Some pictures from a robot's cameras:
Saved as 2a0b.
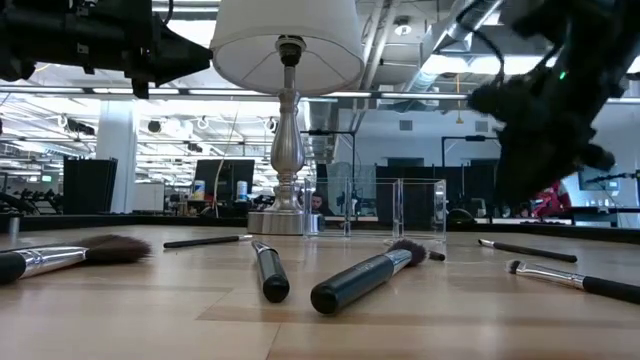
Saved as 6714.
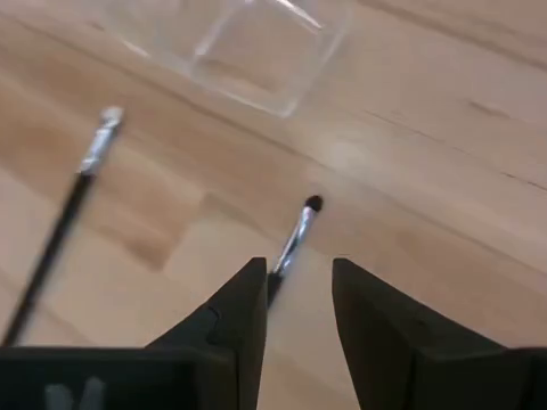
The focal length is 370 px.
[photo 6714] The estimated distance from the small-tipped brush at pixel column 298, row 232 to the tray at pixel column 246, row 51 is 9 centimetres.
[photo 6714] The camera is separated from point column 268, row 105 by 17 centimetres.
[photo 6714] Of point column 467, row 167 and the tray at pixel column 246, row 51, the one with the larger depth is the tray at pixel column 246, row 51.
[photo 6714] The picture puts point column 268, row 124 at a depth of 17 centimetres.
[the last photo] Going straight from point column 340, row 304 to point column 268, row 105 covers 11 centimetres.
